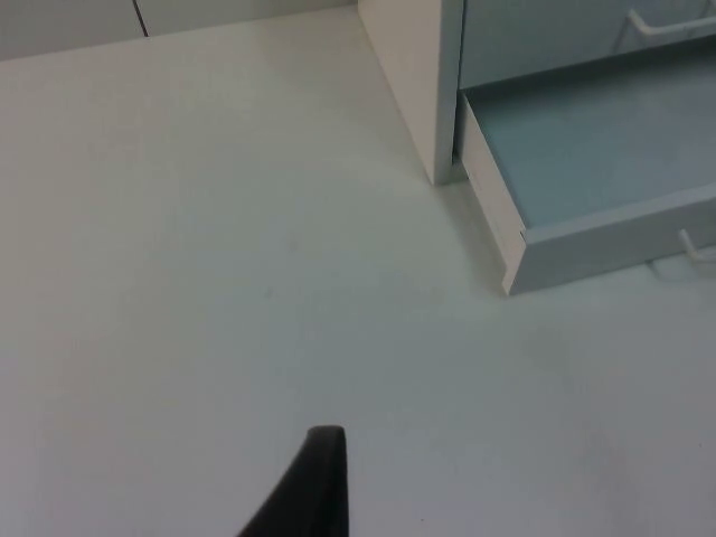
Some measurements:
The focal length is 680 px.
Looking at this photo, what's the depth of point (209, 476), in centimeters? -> About 44.8 cm
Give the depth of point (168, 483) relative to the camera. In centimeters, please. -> About 44.6 cm
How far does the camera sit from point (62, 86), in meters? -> About 0.685 m
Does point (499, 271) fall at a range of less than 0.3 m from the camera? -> No
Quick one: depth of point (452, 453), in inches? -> About 17.7 in
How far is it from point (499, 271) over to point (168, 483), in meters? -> About 0.283 m
